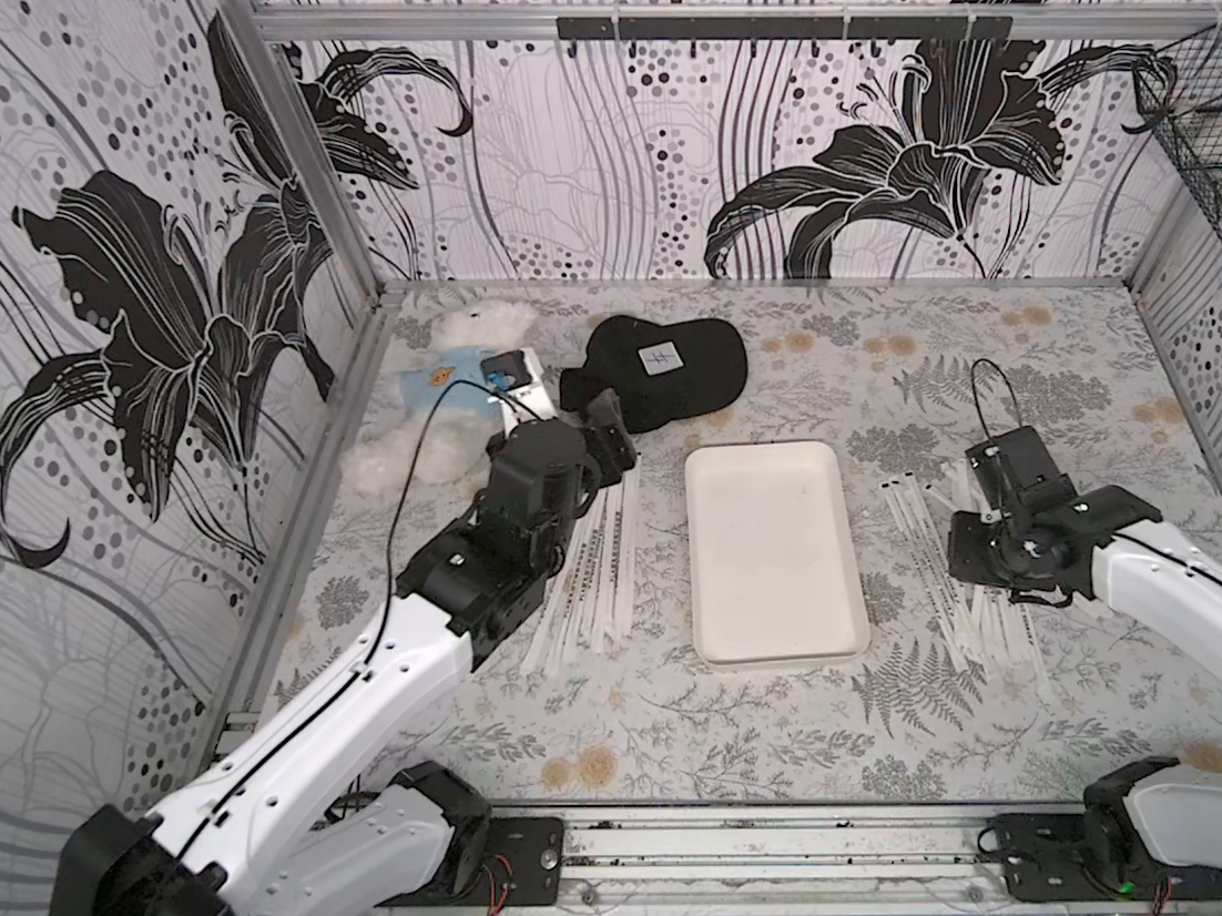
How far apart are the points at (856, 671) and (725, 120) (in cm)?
69.6
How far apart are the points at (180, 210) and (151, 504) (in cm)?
30.1
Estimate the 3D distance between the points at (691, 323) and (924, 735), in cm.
62.9
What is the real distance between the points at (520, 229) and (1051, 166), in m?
0.766
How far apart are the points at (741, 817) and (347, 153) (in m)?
0.937
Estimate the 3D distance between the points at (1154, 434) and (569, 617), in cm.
78.3
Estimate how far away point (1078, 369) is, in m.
1.136
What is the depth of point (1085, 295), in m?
1.227
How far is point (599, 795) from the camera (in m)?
0.796
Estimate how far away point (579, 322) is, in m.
1.190
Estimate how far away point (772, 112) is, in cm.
106.5
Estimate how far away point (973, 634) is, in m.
0.876
